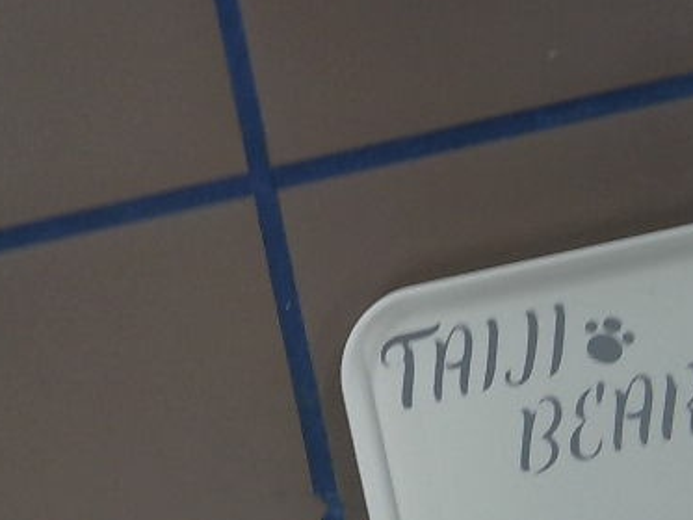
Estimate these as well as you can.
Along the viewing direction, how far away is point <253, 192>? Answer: That's 14.5 inches.
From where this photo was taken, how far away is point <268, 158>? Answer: It's 14.5 inches away.
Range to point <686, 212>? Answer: Around 13.9 inches.
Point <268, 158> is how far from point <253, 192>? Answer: roughly 0.6 inches
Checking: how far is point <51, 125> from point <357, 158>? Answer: Somewhere around 5.1 inches.
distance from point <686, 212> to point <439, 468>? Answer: About 5.8 inches, straight-line.
